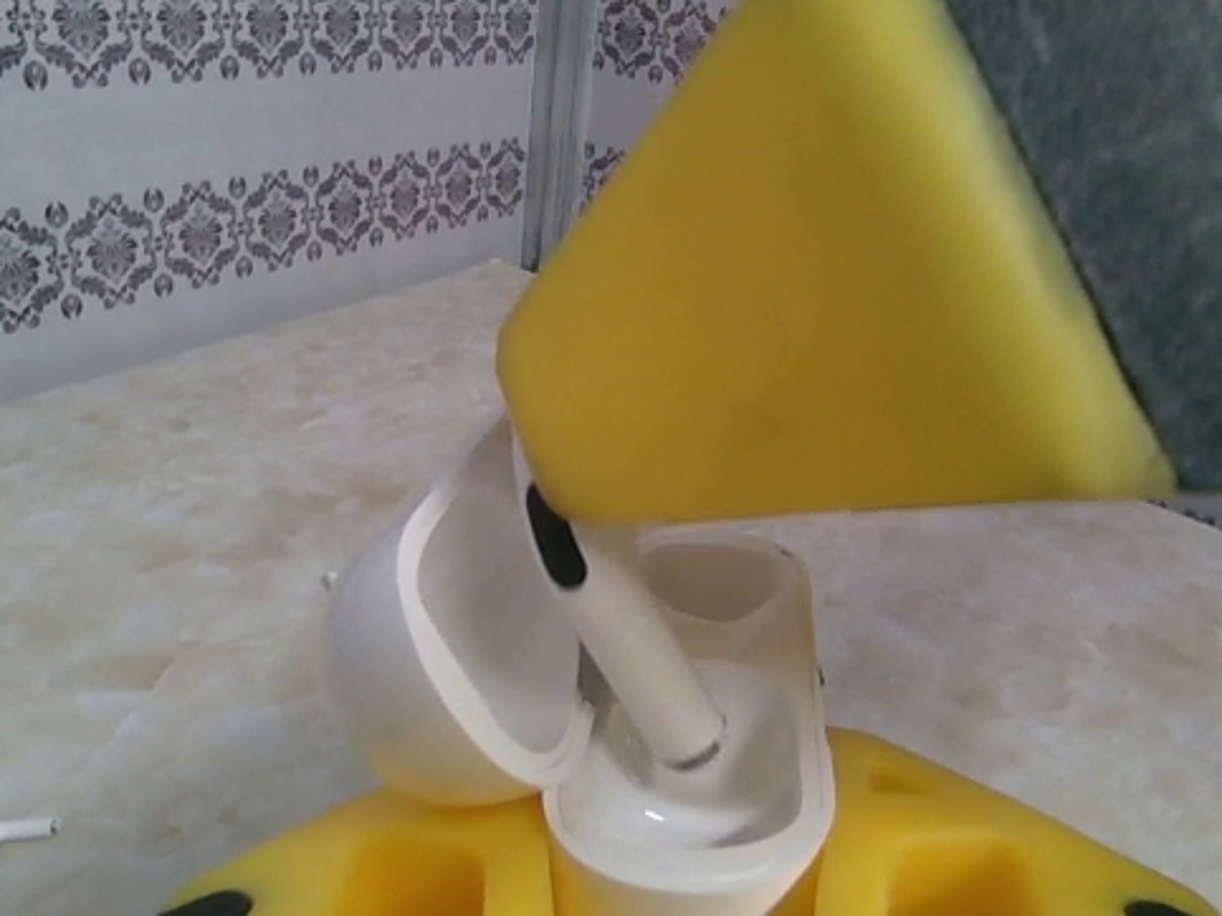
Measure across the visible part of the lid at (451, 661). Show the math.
Physical span: about 2.0 cm
Edges: (405, 515), (496, 800)
Apparent span = sqrt((496 - 405)^2 + (800 - 515)^2) = 299 px
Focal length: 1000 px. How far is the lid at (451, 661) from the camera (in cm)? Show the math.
Distance from the camera = focal length * physical span / apparent span = 1000 * 2.0 / 299 = 6.7 cm
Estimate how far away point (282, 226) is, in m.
0.703
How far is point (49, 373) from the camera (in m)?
0.595
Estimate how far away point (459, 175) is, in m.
0.834
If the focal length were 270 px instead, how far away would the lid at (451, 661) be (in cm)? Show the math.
Distance from the camera = focal length * physical span / apparent span = 270 * 2.0 / 299 = 1.8 cm
